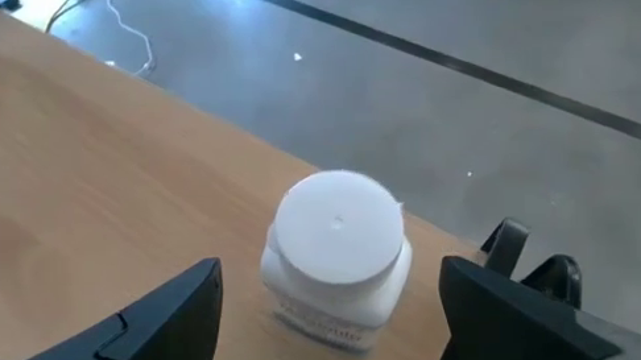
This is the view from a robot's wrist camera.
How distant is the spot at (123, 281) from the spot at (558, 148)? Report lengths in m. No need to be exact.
1.6 m

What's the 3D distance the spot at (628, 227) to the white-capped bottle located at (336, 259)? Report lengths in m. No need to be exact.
1.5 m

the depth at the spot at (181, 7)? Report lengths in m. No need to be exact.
1.9 m

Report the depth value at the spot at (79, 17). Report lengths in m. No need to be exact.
1.9 m

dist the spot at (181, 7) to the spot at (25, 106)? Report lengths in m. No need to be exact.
1.9 m

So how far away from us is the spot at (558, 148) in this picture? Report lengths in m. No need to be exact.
1.5 m

